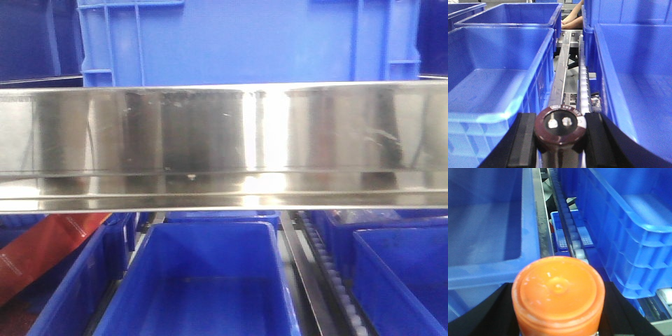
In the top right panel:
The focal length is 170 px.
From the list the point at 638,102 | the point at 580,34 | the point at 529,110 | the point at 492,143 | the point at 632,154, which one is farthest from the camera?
the point at 580,34

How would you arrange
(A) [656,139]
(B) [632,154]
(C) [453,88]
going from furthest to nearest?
1. (C) [453,88]
2. (A) [656,139]
3. (B) [632,154]

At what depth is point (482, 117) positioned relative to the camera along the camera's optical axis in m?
0.213

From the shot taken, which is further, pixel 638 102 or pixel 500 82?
pixel 500 82

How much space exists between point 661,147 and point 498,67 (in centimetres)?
56.6

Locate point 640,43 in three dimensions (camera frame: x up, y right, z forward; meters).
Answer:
(0.115, 0.261, 0.571)

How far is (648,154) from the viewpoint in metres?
0.072

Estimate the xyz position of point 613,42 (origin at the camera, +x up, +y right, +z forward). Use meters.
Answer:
(0.121, 0.179, 0.582)

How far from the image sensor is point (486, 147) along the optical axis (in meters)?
0.251

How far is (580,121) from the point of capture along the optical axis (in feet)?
0.327

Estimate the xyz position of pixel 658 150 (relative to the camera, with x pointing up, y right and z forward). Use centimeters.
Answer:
(-14.7, 20.6, 37.1)

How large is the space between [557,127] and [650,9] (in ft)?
1.856

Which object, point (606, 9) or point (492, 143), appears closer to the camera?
point (492, 143)

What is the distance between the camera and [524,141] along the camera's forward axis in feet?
0.284

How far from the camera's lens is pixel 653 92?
0.529 metres

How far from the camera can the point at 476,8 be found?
90.3cm

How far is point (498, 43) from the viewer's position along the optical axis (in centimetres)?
62.6

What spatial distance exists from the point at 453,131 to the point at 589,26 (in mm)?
510

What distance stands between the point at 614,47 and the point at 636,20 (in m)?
0.101

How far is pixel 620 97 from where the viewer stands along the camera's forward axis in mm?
240

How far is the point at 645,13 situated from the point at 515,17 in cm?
68.1

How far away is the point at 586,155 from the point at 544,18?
37.31 inches

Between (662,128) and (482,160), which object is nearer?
(482,160)
